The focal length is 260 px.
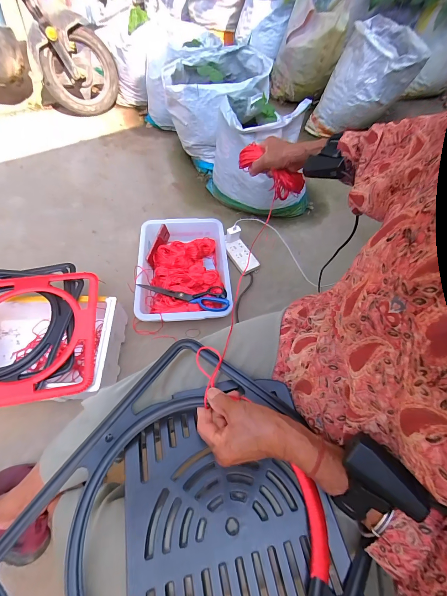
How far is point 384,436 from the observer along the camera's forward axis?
26.6 centimetres

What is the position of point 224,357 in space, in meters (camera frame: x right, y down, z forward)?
(0.002, 0.090, 0.402)

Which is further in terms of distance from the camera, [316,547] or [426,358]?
[316,547]

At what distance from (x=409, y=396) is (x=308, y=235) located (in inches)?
39.64

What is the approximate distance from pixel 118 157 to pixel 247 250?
0.92 metres

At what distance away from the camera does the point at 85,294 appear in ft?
2.50

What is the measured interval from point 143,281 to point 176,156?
2.903ft

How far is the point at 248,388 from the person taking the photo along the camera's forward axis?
37.8 centimetres

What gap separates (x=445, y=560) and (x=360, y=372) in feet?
0.50

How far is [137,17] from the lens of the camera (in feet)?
4.75

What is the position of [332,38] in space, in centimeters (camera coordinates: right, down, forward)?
(57.4, -137.1, 136.5)

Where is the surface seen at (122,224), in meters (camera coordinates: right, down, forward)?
(-0.426, -0.312, 1.109)

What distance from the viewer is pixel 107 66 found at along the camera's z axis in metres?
1.50

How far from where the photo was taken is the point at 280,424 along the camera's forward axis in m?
0.29

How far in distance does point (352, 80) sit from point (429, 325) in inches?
64.66

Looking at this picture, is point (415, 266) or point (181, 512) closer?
point (415, 266)

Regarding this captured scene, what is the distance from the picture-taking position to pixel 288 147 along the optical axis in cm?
53.2

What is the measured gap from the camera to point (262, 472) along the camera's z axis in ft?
1.13

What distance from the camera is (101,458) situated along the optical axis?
319mm

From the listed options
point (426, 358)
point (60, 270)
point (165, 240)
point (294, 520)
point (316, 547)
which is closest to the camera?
point (426, 358)

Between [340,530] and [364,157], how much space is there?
20.57 inches

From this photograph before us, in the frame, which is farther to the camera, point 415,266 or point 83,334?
point 83,334

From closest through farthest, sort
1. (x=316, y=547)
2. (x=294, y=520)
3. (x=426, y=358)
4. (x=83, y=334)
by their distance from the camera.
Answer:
(x=426, y=358)
(x=316, y=547)
(x=294, y=520)
(x=83, y=334)
